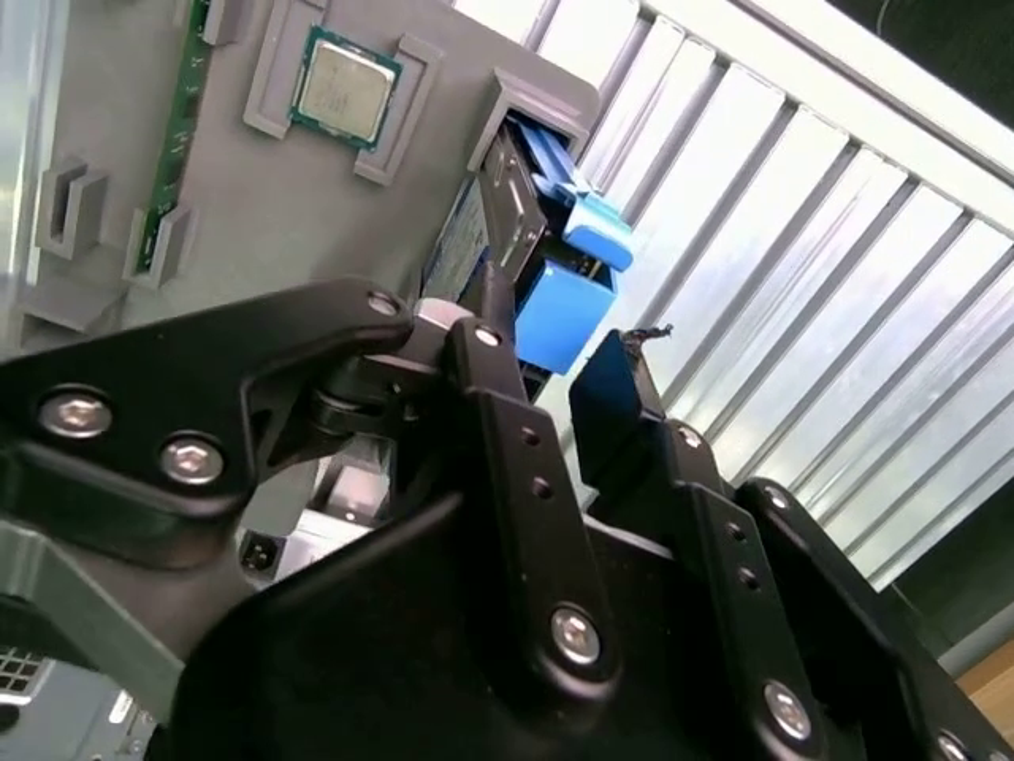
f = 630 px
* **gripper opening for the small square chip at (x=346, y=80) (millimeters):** 36
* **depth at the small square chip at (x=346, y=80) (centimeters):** 25
